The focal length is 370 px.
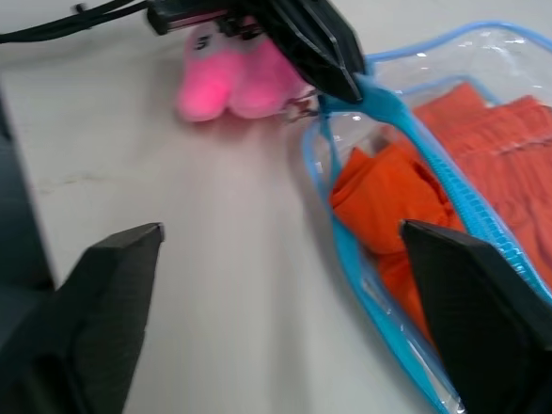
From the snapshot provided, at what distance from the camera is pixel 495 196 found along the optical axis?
8.43 inches

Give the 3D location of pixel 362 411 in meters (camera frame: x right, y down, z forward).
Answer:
(0.038, 0.089, 0.163)

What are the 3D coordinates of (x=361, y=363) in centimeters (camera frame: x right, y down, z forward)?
(4.0, 7.3, 17.4)

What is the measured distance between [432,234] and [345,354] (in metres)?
0.110

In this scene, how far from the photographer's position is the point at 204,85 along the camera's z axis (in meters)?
0.210

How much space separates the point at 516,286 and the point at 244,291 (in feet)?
0.473

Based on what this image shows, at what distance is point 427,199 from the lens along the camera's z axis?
0.607ft

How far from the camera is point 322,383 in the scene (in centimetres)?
17.0

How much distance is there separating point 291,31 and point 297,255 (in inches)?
4.43

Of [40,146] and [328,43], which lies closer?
[328,43]

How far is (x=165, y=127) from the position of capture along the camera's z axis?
244mm

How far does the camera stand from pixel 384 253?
18.8 cm

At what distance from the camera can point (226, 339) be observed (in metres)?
0.179

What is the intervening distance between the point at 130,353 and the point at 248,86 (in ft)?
0.544

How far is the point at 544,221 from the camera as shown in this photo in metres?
0.208

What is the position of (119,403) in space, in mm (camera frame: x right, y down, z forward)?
(-30, 37, 70)

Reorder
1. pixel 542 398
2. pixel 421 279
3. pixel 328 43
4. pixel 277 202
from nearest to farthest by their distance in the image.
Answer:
1. pixel 542 398
2. pixel 421 279
3. pixel 328 43
4. pixel 277 202

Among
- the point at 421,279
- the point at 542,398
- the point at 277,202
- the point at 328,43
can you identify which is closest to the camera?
the point at 542,398

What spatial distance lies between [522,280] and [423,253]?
2.6 cm

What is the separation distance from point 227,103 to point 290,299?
0.117m

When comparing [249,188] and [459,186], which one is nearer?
[459,186]

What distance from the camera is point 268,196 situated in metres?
0.227

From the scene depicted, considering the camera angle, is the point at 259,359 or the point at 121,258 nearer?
the point at 121,258
